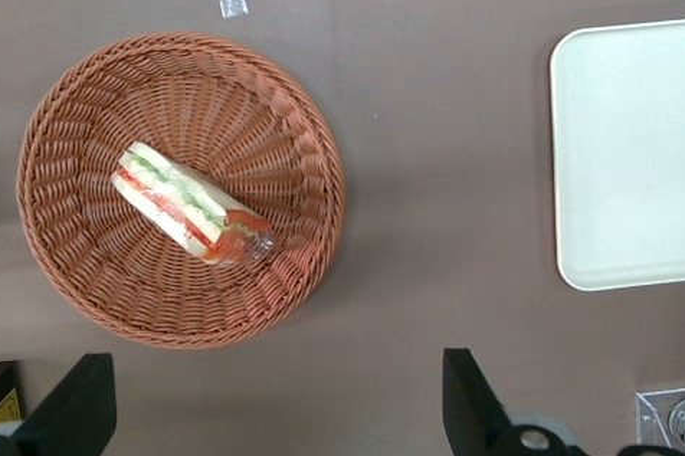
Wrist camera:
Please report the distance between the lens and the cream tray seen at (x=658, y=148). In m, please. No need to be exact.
0.56
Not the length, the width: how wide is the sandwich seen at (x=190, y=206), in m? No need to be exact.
0.05
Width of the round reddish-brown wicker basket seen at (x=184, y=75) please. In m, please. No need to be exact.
0.30
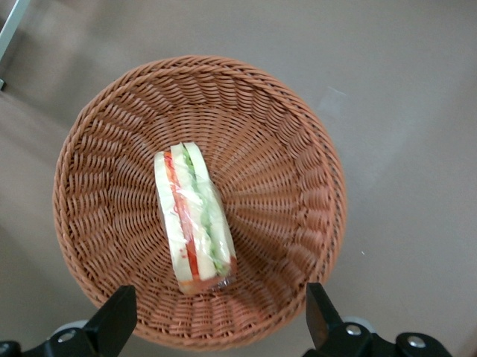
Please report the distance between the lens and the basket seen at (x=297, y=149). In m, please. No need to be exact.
0.31
